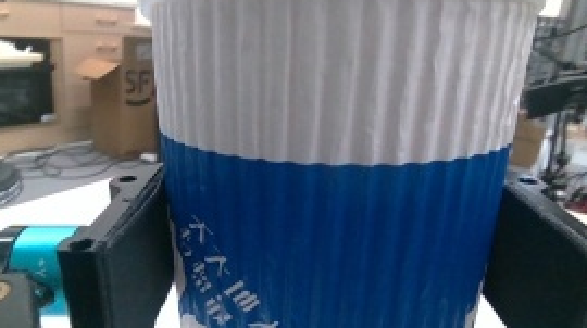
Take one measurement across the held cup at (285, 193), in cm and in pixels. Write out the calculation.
Actual span ≈ 5.7 cm
Edges: (168, 193), (501, 193)
Span in pixels = 501 - 168 = 333 px
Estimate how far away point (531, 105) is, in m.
0.354
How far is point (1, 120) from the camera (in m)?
2.450
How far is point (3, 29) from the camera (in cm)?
233.1
